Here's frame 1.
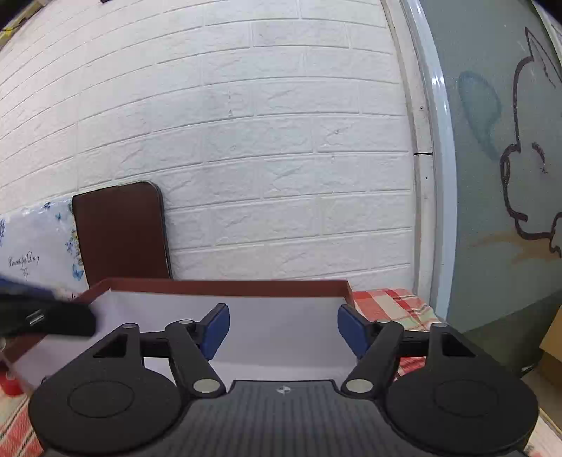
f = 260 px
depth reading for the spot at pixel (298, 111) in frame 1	413 mm.
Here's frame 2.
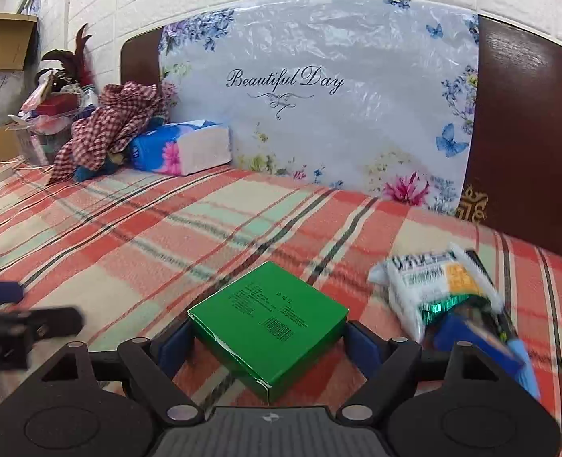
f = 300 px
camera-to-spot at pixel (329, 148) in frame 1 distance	432 mm.
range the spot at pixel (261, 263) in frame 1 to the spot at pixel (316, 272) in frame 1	102 mm.
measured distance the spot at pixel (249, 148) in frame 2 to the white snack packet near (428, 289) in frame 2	326 mm.
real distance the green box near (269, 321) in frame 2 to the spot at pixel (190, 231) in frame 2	151 mm.
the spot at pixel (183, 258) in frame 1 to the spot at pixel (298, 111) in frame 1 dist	331 mm.
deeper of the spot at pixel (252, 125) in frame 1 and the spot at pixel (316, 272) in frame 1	The spot at pixel (316, 272) in frame 1.
